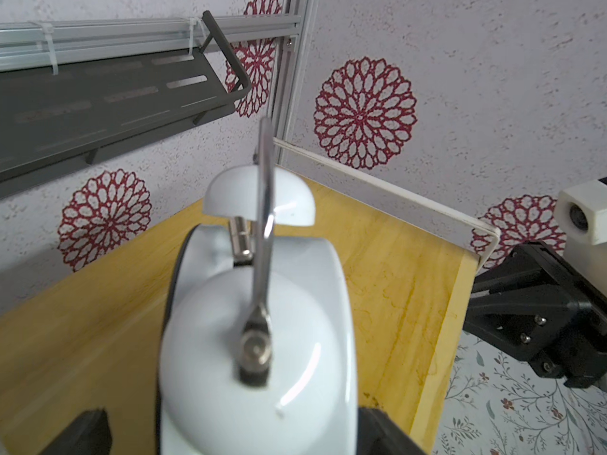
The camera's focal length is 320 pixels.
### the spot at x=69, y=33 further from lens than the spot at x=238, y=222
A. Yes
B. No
A.

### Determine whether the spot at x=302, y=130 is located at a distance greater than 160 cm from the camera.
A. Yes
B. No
B.

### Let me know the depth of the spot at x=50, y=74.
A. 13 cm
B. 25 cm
B.

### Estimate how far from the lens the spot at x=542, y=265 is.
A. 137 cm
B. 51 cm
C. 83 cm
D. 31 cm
D.

